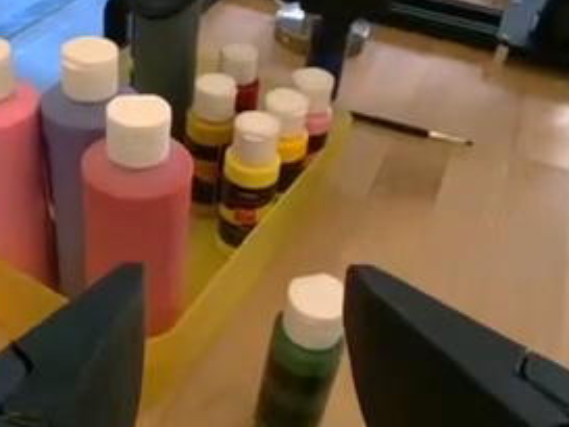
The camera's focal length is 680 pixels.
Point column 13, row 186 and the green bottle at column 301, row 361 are 0.162 meters apart.
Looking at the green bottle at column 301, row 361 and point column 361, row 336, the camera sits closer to point column 361, row 336.
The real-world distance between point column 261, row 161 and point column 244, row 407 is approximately 0.138 meters.
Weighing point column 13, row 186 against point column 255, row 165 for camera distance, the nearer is point column 13, row 186.
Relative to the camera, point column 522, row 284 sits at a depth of 0.474 meters.
